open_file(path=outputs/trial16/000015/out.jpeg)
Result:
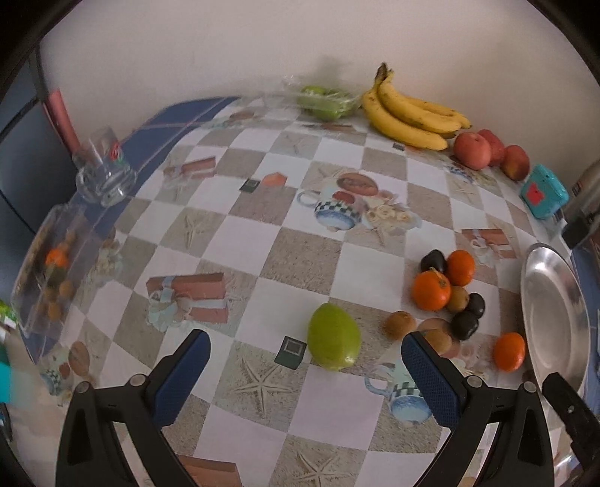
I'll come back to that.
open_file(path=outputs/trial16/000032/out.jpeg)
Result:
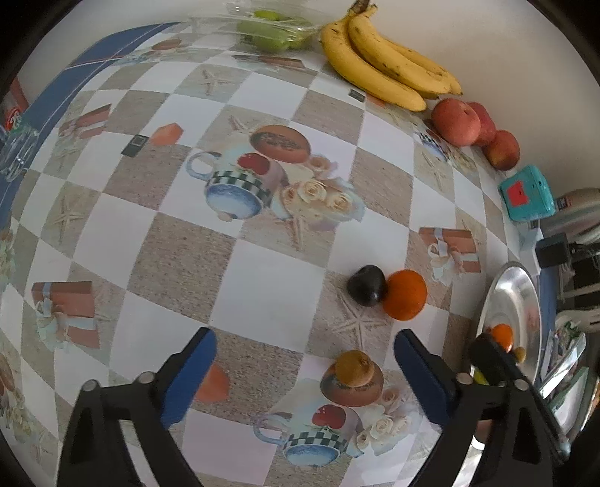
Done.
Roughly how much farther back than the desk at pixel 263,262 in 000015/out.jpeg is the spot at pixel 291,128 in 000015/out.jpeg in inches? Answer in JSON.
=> {"answer_in": 4.7}
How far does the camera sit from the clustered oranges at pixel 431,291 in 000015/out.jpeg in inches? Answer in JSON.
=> {"answer_in": 6.8}
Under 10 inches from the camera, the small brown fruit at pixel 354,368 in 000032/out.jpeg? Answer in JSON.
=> {"answer": true}
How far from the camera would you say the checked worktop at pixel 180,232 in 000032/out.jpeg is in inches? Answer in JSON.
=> {"answer_in": 5.6}
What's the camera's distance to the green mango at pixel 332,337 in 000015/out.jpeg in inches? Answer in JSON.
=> {"answer_in": 5.9}
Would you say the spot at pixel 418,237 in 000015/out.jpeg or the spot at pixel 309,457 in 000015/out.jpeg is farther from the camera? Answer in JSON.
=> {"answer": "spot at pixel 418,237 in 000015/out.jpeg"}
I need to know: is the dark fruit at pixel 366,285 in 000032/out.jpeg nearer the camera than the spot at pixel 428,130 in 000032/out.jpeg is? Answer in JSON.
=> {"answer": true}
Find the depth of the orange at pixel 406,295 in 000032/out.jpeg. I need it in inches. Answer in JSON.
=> {"answer_in": 5.6}
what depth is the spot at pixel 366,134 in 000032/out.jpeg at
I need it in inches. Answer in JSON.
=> {"answer_in": 7.9}
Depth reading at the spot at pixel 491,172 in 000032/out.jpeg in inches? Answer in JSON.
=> {"answer_in": 10.8}
